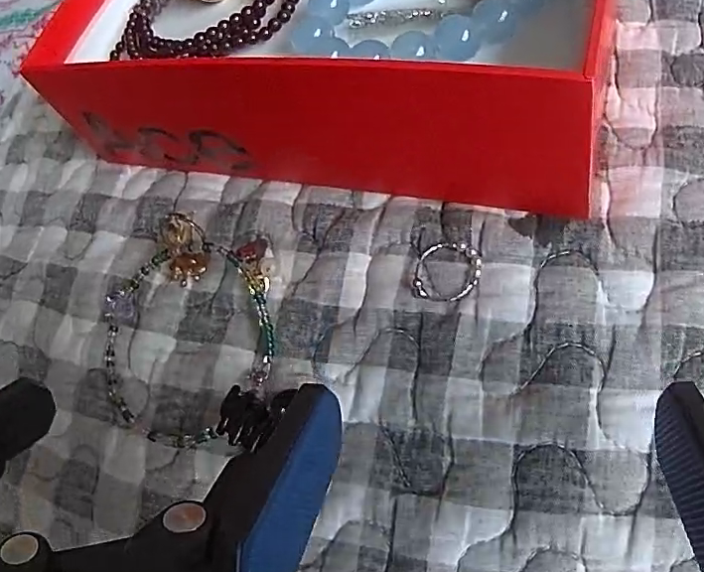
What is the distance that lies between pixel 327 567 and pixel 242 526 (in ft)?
0.23

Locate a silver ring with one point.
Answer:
(447, 271)

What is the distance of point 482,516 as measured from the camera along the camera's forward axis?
134 millimetres

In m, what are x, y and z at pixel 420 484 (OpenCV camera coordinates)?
(0.015, 0.048, 0.143)

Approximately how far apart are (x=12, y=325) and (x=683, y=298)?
0.735 ft

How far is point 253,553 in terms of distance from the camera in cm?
7.9

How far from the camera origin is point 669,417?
0.10 meters

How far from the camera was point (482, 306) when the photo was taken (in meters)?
0.15

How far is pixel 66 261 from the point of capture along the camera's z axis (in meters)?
0.21

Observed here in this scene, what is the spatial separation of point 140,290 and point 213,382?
4.5 cm

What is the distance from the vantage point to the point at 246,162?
18.6 cm

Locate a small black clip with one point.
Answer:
[243,416]

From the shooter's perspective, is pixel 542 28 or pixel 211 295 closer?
pixel 542 28

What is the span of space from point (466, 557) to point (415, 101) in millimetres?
105

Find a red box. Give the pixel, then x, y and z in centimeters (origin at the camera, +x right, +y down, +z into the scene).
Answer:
(343, 123), at (-0.3, -4.0, 14.7)

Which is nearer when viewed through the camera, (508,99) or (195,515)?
(195,515)

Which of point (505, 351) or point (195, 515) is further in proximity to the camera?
point (505, 351)

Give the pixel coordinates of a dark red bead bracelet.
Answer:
(251,5)

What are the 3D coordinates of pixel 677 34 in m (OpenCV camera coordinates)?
(0.104, -0.083, 0.167)

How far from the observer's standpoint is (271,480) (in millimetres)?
92

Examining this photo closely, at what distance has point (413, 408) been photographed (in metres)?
0.15
